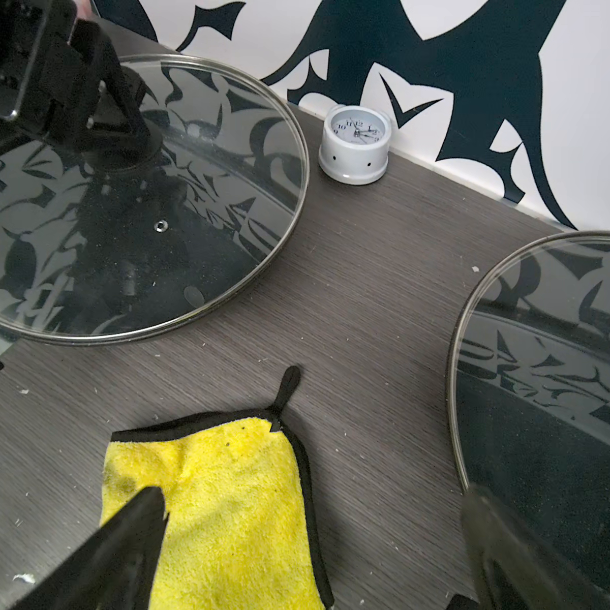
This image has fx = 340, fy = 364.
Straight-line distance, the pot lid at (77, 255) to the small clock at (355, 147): 11.3 in.
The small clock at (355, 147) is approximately 3.0 in in width.
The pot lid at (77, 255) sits 10.5 in from the camera.
